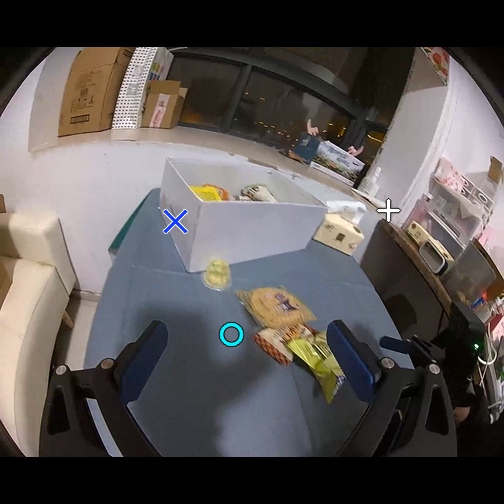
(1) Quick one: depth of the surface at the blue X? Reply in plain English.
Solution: About 11 inches.
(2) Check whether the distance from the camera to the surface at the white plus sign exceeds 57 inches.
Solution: no
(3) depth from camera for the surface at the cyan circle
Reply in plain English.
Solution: The surface at the cyan circle sits about 9 inches away.
